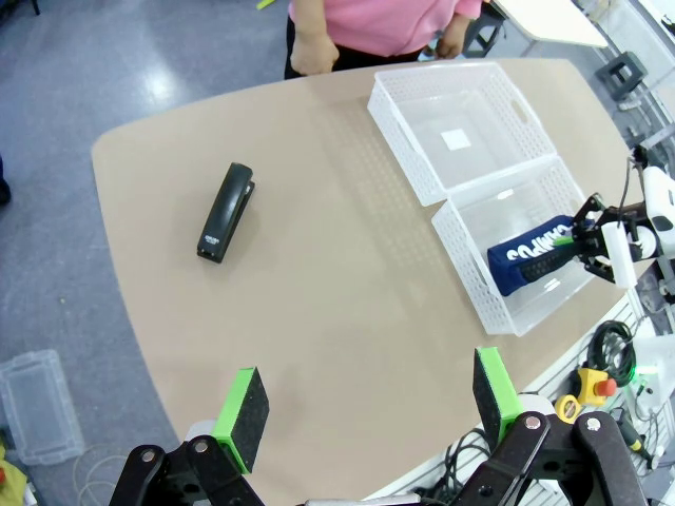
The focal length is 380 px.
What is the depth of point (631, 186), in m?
0.772
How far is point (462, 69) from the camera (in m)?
0.600
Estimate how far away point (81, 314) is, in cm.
116.0
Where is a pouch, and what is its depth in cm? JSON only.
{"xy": [528, 253], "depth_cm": 49.7}
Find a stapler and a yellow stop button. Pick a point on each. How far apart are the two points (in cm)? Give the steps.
Stapler: pixel (226, 211), depth ~ 43.1 cm
Yellow stop button: pixel (591, 389), depth ~ 64.9 cm
Gap in the image plane ~ 74.0 cm
Depth gap = 64.9 - 43.1 = 21.8 cm
Straight-line distance = sqrt(gap in the image plane**2 + depth gap**2) = sqrt(74.0**2 + 21.8**2) = 77.1 cm
